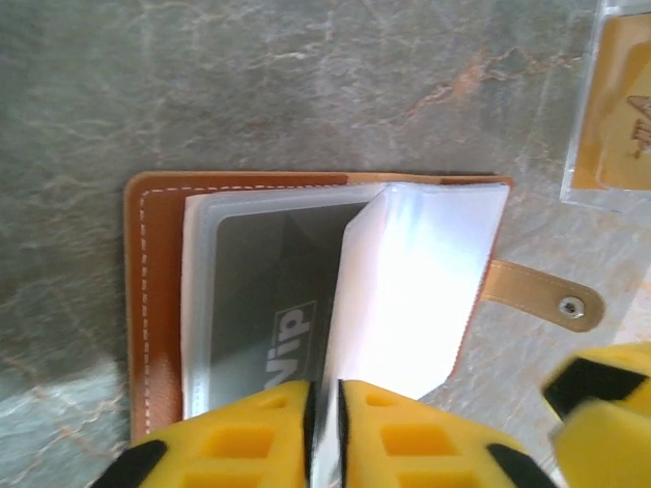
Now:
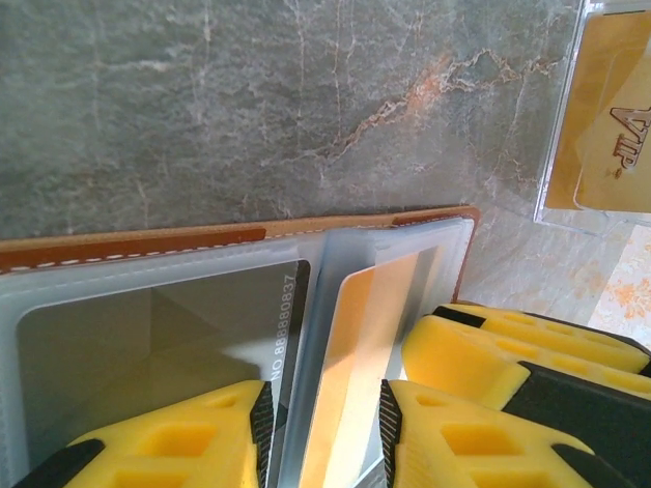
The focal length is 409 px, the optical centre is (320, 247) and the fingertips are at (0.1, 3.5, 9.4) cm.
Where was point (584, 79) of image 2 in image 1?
[603, 71]
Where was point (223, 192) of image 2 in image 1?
[328, 144]
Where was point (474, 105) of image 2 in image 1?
[506, 91]
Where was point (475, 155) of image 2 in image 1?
[507, 134]
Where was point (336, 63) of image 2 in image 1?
[404, 56]
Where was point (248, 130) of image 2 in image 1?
[346, 101]
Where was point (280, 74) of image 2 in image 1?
[368, 63]
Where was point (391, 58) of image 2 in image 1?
[442, 53]
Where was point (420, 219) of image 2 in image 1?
[462, 182]
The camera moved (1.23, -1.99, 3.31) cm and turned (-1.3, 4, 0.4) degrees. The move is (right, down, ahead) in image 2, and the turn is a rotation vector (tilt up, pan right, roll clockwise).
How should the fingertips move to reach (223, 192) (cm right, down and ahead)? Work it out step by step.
Match in image 1: (328, 144)
Lens distortion: small
With the camera's turn undone = (328, 144) rotated by (1.3, -4, -0.4) degrees = (299, 134)
Parallax in x = 299 - 223 = 76 px
Pixels from centre = 299 - 320 = -21 px
Depth = (focal length * move right - pixels from centre * move ahead) / parallax = (409 * 1.23 - (-21) * 3.31) / 76 = (503.07 - (-69.51)) / 76 = 572.58 / 76 = 7.5 cm
Right of the camera = (x - centre x) * depth / focal length = (223 - 320) * 7.5 / 409 = -1.8 cm
Down from the camera = (y - centre y) * depth / focal length = (192 - 247) * 7.5 / 409 = -1.0 cm
From the fingertips = (right, down, depth) - fingertips = (-1.8, -1.0, 7.5) - (0.1, 3.5, 9.4) = (-1.9, -4.5, -1.9) cm
Between the fingers? no
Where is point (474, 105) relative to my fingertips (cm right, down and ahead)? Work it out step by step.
Match in image 1: (506, 91)
Lens distortion: small
With the camera's turn undone = (506, 91) rotated by (1.3, -4, -0.4) degrees = (473, 84)
Parallax in y = 84 - 105 = -21 px
Pixels from centre = 84 - 247 = -163 px
Depth = (focal length * move down - pixels from centre * move ahead) / parallax = (409 * (-1.99) - (-163) * 3.31) / (-21) = (-813.91 - (-539.53)) / (-21) = -274.38 / (-21) = 13.1 cm
Right of the camera = (x - centre x) * depth / focal length = (474 - 320) * 13.1 / 409 = 4.9 cm
Down from the camera = (y - centre y) * depth / focal length = (105 - 247) * 13.1 / 409 = -4.5 cm
From the fingertips = (right, down, depth) - fingertips = (4.9, -4.5, 13.1) - (0.1, 3.5, 9.4) = (4.8, -8.0, 3.7) cm
Between the fingers? no
